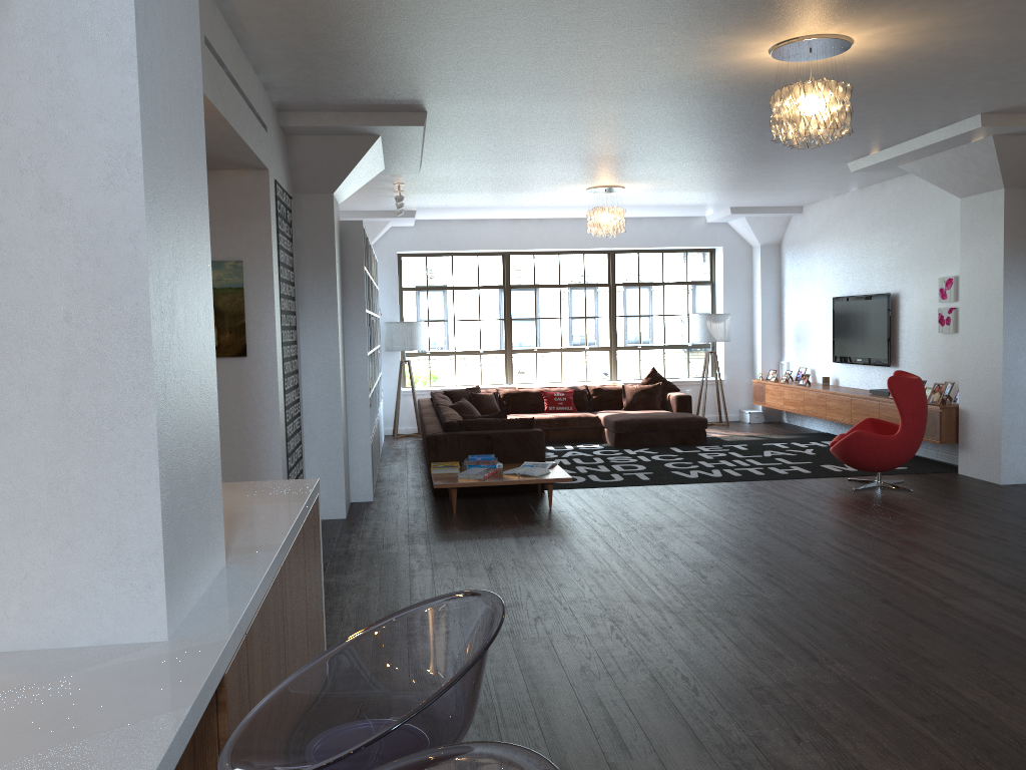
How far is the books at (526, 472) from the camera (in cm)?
731.4
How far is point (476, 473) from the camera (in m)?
7.26
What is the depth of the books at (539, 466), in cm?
767.3
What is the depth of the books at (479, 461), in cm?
768.3
